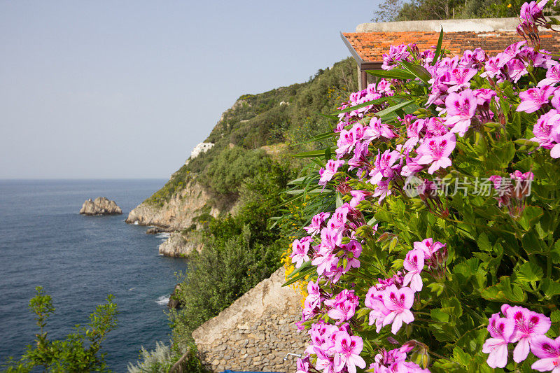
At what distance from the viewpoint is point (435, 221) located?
1.06 meters

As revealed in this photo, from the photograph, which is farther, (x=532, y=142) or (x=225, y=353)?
(x=225, y=353)

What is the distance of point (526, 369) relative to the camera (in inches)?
30.9

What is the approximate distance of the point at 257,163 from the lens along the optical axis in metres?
27.5

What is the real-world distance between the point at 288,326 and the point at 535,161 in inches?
268

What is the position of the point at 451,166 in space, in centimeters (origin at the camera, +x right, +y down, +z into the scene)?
(55, -6, 106)

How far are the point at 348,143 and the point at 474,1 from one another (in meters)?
20.5

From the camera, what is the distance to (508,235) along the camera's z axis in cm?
95

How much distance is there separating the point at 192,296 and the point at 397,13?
68.9ft

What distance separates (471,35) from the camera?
374 inches

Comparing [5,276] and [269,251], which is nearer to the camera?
[269,251]

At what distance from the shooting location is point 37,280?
1483 inches

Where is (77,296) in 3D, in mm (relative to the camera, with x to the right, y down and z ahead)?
(-19373, 10506, 31844)

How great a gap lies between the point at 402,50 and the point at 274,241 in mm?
8772

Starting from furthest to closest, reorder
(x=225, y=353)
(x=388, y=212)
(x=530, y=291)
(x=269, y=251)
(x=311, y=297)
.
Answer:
(x=269, y=251) > (x=225, y=353) > (x=311, y=297) > (x=388, y=212) > (x=530, y=291)

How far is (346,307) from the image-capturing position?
4.03 feet

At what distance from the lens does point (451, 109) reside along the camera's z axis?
972mm

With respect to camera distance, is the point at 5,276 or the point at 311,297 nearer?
the point at 311,297

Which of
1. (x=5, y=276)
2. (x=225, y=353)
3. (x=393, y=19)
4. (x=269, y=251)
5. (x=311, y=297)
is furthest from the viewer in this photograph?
(x=5, y=276)

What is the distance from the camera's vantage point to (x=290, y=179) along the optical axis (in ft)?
36.3

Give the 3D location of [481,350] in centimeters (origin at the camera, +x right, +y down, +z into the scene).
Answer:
(52, 42, 85)

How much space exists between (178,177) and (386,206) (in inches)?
2278

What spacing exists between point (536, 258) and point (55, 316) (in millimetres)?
35191
